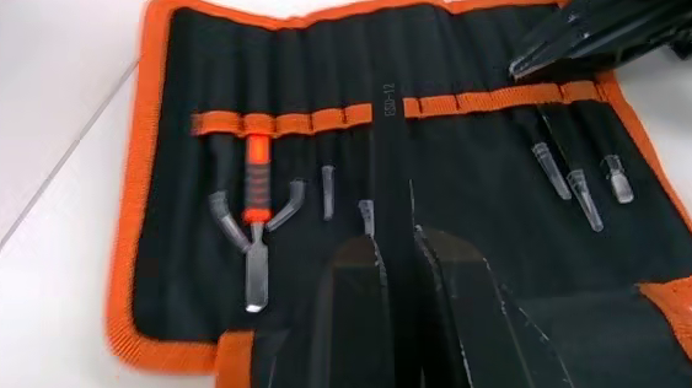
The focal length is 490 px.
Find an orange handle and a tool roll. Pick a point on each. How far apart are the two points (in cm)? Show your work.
Orange handle: at (258, 144), depth ≈ 21.0 cm
Tool roll: at (605, 260), depth ≈ 17.8 cm
Gap in the image plane ≈ 14.2 cm
Depth gap = 21.0 - 17.8 = 3.2 cm
Total distance = √(gap in the image plane² + depth gap²) = √(14.2² + 3.2²) = 14.6 cm
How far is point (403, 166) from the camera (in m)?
0.112
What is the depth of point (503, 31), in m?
0.237
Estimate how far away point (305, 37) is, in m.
0.245
